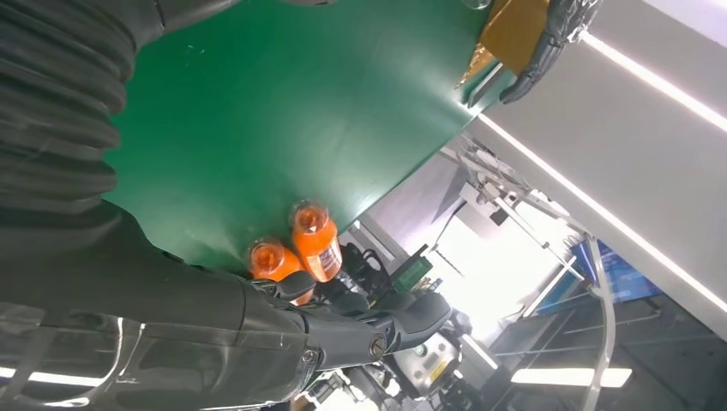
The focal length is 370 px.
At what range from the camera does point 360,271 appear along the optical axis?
5.472 ft

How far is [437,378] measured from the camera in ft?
4.81

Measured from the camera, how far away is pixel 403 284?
1.94 m

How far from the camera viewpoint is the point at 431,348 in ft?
4.95
